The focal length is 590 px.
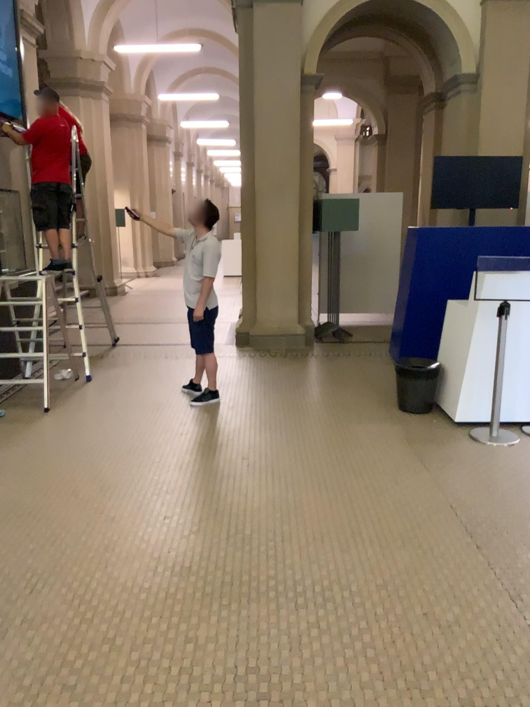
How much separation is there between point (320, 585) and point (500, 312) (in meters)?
2.60

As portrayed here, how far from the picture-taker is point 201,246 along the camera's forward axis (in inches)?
189

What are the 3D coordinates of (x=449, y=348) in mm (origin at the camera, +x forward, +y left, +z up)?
(4801, -1494, 28)

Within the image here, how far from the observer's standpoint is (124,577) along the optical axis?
262 centimetres

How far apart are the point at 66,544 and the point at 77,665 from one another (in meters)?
0.85

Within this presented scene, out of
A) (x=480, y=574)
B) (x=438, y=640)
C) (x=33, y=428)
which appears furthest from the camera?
(x=33, y=428)

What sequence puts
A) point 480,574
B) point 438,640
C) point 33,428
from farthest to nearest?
1. point 33,428
2. point 480,574
3. point 438,640

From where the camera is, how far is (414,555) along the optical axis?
2779 millimetres

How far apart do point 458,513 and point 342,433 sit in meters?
1.32

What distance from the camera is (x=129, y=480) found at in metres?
3.60

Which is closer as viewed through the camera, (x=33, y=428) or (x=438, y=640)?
(x=438, y=640)

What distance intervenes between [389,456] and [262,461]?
852mm

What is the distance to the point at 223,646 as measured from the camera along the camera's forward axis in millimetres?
2205

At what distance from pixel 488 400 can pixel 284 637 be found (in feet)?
9.22

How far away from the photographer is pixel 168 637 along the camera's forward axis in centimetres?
225

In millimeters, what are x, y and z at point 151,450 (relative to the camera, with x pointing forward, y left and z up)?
(4078, 789, -682)

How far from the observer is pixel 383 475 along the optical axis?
3652 millimetres

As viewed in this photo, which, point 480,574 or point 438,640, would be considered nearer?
point 438,640

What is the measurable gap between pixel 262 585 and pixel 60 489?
5.00 feet

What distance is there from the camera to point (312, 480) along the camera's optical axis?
3594mm

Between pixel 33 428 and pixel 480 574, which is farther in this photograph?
pixel 33 428

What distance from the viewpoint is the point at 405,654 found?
2.15m

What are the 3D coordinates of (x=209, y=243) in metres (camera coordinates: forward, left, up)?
(4.82, 0.46, 0.88)
